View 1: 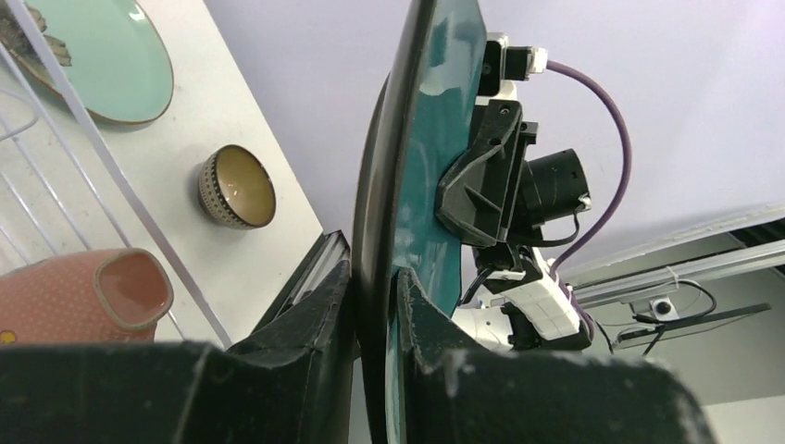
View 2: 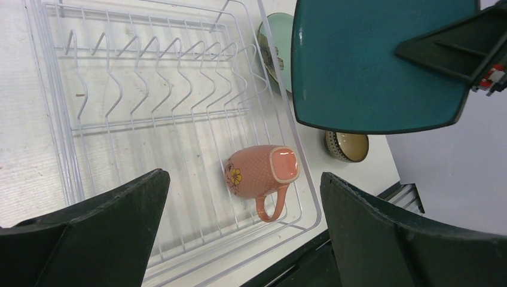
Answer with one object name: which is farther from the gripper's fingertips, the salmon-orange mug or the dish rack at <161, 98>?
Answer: dish rack
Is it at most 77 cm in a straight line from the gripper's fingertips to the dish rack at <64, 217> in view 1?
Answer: Yep
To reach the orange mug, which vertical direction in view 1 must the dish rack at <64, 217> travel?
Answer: down
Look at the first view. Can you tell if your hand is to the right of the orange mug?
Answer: Yep
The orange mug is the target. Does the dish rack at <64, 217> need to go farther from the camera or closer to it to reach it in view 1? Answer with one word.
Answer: closer
